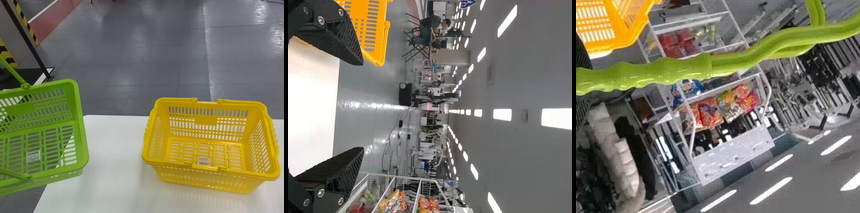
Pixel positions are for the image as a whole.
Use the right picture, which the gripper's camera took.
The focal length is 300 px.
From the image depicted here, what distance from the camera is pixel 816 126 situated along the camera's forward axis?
4.11m

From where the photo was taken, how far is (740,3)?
331.7cm

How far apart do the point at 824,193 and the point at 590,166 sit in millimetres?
3729

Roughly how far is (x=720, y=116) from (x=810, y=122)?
2.20 m

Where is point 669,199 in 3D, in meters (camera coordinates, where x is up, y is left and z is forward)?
(-1.270, 0.676, 4.202)

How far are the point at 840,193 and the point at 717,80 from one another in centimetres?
328.0

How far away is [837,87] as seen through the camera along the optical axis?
4.56 meters

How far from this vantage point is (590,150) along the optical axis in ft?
10.86

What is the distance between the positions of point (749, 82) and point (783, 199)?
4095 mm

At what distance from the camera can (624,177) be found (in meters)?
3.50

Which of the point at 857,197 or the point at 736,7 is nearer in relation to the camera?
the point at 736,7

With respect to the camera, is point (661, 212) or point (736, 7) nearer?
point (736, 7)

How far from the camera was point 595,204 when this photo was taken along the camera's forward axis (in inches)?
129.05

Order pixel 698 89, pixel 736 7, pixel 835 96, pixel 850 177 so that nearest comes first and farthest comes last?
pixel 698 89 < pixel 736 7 < pixel 835 96 < pixel 850 177

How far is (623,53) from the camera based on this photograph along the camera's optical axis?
3.11 metres

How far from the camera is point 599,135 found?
11.602 feet

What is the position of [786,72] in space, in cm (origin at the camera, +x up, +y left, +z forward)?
(44.5, -88.8, 402.8)

